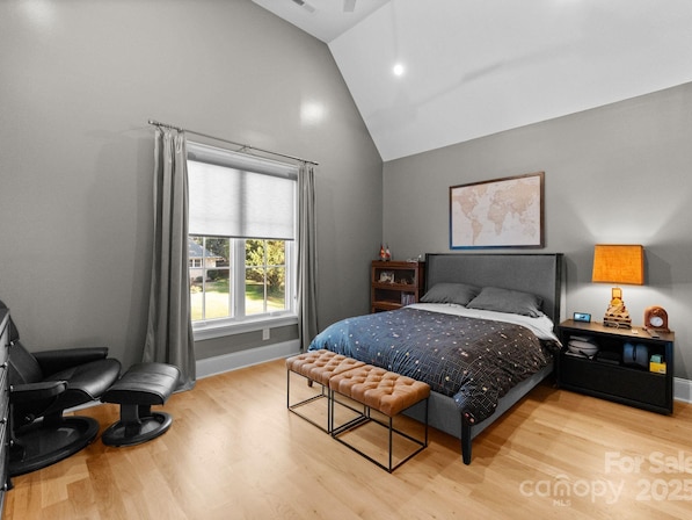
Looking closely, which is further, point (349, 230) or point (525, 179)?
point (349, 230)

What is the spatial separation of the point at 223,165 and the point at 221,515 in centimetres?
298

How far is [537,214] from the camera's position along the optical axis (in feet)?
12.3

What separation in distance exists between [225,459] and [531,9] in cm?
428

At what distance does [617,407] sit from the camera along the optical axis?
109 inches

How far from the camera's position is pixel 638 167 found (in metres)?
3.12

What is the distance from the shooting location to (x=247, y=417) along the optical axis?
8.71 feet

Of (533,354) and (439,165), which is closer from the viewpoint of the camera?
(533,354)

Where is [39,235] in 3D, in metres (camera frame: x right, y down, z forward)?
(-2.26, -0.18, 2.60)

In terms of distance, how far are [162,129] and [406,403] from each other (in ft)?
9.94

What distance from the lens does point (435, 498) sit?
1.75 metres

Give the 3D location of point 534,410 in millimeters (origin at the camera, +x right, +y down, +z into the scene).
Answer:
(1520, 1207, 2736)

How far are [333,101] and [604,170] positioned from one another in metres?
3.20

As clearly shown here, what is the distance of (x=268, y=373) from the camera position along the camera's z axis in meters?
3.61

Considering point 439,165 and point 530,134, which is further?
point 439,165

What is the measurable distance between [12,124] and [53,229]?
756 mm

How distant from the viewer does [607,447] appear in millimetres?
2201

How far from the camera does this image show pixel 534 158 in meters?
3.78

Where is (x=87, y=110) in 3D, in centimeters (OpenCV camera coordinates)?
(-205, -118, 278)

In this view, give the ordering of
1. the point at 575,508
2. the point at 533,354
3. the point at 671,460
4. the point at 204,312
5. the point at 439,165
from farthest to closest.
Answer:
1. the point at 439,165
2. the point at 204,312
3. the point at 533,354
4. the point at 671,460
5. the point at 575,508

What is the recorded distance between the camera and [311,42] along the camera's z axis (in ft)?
14.1

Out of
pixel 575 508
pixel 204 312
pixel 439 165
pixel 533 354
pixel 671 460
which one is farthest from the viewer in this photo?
pixel 439 165

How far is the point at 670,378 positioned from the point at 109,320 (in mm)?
4489
